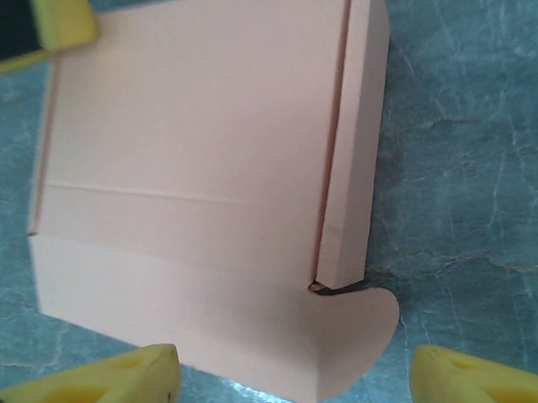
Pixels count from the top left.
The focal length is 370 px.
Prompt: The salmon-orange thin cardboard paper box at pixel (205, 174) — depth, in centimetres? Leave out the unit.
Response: 13.2

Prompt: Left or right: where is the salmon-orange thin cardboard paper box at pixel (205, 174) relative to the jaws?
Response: left

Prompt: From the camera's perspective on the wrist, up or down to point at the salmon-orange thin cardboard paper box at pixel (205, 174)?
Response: up

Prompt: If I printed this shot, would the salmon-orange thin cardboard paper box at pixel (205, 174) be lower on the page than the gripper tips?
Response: no

